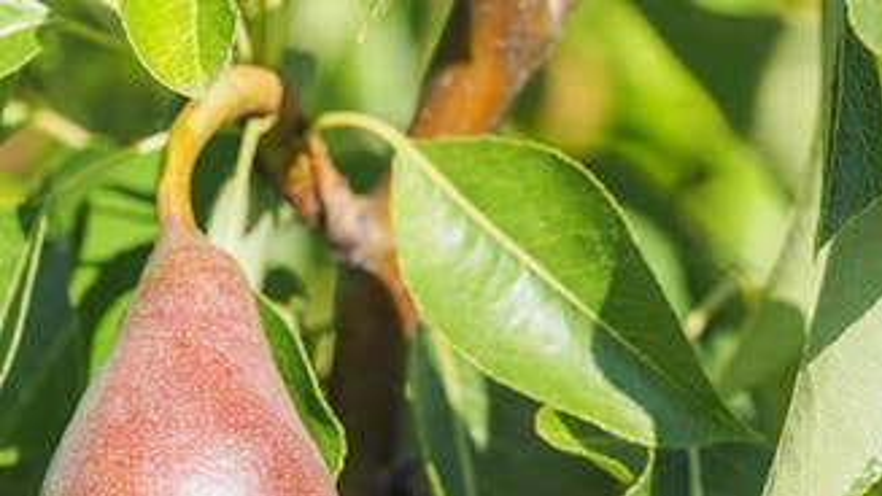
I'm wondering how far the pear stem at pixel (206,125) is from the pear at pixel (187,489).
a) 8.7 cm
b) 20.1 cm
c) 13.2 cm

a

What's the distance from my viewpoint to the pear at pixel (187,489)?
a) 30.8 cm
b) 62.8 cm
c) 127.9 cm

b

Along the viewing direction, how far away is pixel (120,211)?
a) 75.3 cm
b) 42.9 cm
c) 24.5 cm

a

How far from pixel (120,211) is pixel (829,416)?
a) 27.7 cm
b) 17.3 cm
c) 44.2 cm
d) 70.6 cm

b

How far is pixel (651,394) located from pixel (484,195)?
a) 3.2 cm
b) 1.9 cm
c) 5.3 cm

c

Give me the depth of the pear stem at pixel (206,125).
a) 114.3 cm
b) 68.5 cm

b

